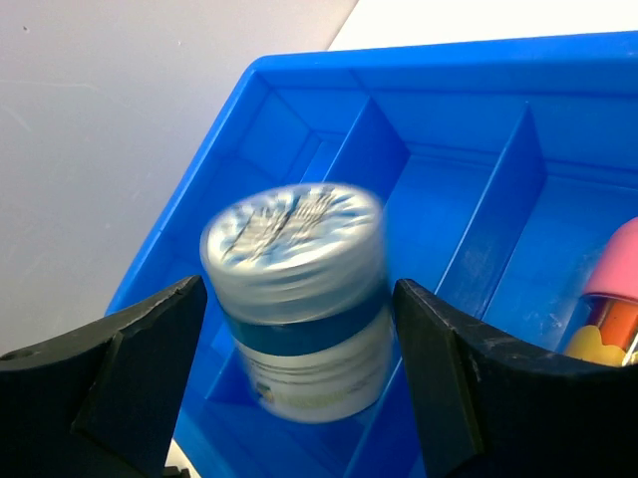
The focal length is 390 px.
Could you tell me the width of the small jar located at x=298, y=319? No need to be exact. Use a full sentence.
The span of the small jar located at x=298, y=319 from edge to edge is 0.06 meters.
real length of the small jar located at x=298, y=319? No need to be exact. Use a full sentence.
From one end to the other, the small jar located at x=298, y=319 is roughly 0.08 meters.
